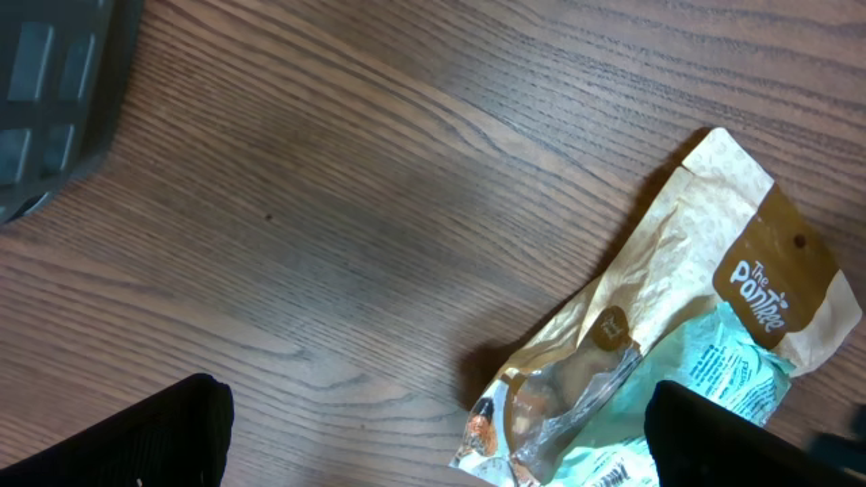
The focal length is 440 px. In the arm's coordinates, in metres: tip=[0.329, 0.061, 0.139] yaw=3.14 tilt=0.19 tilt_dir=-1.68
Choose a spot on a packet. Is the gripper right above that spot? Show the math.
Packet: at (723, 245)
Going straight down, the gripper lands at: (426, 235)
Error right in the image ≈ 0.149 m
Error up in the image ≈ 0.000 m
Image right, in the arm's axes = (cos(yaw), sin(yaw)) = (cos(3.14), sin(3.14)) = (-1.000, 0.002)
Image up, in the arm's axes = (-sin(yaw), cos(yaw)) = (-0.002, -1.000)
Move = error right × image right + error up × image up = 0.149 × (-1.000, 0.002) + 0.000 × (-0.002, -1.000) = (-0.149, 0.000) m
Goal = tip + move = (0.329, 0.061) + (-0.149, 0.000) = (0.180, 0.061) m
Distance to move = √((-0.149)² + 0.000²) = 0.149 m
Lined up (within 0.02 m)? 0.149 ≥ 0.02, so no
